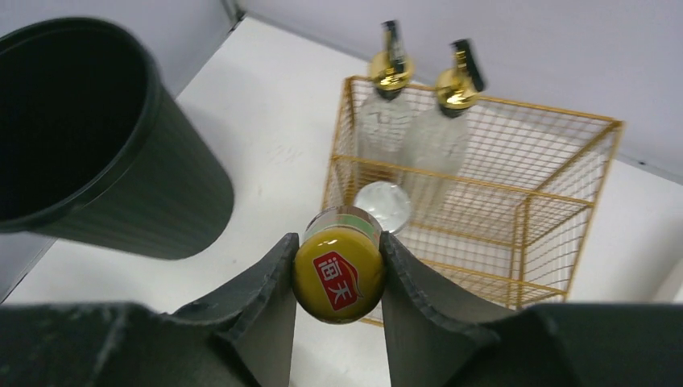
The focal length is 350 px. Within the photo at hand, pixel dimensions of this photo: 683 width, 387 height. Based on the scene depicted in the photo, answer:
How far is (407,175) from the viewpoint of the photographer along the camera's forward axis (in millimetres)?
360

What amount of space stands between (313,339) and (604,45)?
0.54 m

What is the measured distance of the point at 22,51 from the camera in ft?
1.25

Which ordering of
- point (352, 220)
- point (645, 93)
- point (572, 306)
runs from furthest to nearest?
1. point (645, 93)
2. point (352, 220)
3. point (572, 306)

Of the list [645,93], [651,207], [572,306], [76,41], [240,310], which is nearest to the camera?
[572,306]

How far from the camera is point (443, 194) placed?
1.259ft

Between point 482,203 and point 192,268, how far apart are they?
1.502ft

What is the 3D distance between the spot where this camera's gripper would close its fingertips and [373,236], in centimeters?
2.0

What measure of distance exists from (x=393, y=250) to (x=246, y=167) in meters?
0.51

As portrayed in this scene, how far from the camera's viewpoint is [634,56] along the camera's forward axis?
0.42 meters

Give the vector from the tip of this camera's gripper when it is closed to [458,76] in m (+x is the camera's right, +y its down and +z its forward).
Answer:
(0.085, -0.103, 0.099)

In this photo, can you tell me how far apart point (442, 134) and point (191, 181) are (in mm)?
293

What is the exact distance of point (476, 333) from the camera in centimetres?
4.4

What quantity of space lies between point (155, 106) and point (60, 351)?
341 millimetres

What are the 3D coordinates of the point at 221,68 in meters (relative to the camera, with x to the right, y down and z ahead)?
(-0.237, -0.251, 0.681)

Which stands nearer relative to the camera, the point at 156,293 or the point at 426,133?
the point at 426,133

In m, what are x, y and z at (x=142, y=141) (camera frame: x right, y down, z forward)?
(-0.181, -0.050, 0.312)

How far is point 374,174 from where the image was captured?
1.240 ft

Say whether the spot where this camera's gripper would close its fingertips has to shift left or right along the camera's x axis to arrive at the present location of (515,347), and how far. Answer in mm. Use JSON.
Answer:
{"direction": "right", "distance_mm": 21}

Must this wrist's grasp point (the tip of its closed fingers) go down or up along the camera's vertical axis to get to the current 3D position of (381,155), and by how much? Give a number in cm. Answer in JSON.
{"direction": "up", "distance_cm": 5.9}

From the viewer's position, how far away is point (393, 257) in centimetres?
11.1

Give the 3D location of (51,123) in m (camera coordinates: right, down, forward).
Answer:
(-0.370, -0.093, 0.438)

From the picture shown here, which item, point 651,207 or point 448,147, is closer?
point 448,147

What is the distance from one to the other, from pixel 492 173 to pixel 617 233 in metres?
0.19

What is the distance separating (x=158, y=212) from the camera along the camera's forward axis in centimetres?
39.0

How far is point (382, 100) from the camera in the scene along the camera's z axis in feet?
0.97

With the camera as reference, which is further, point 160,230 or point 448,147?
point 160,230
